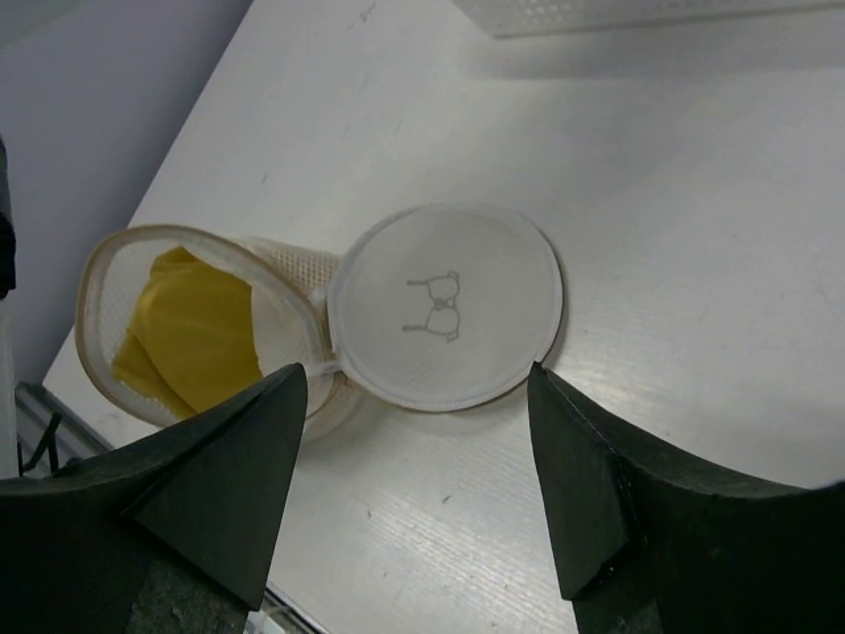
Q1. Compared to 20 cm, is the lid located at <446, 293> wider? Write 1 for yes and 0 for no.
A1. 0

